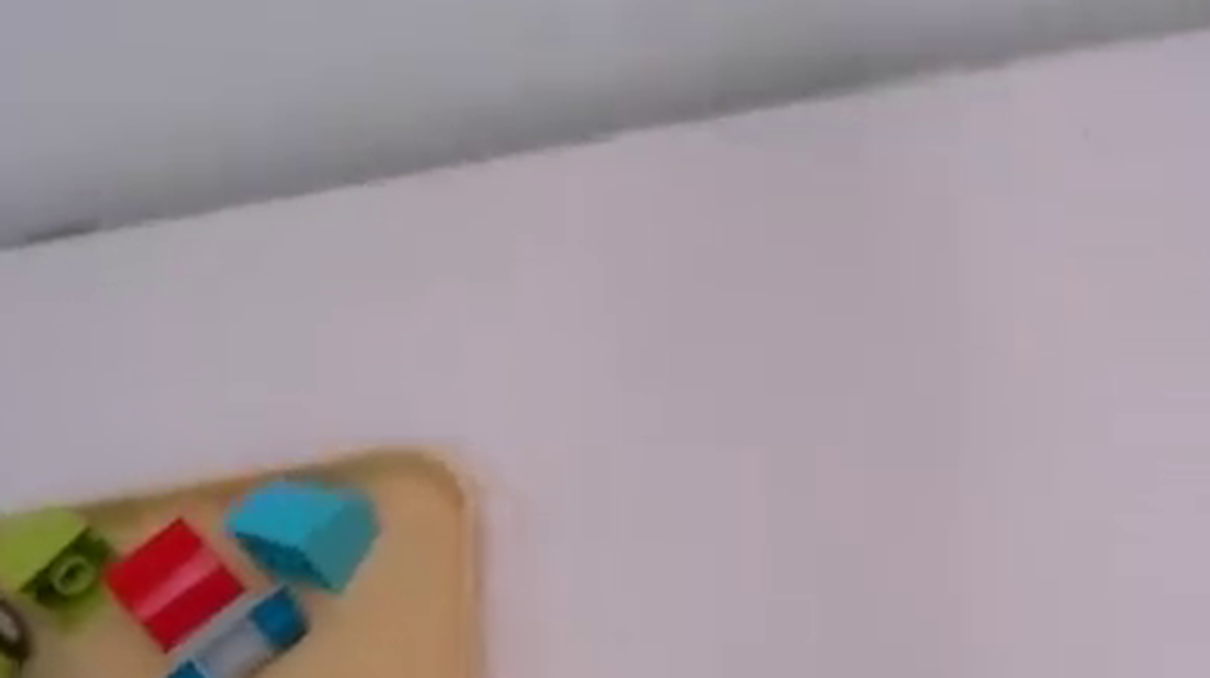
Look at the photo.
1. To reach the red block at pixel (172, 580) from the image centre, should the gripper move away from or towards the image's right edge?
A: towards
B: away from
B
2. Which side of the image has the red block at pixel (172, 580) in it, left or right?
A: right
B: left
B
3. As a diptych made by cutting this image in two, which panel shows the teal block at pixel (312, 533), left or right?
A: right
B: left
B
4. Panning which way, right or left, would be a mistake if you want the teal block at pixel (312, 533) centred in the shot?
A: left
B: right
B
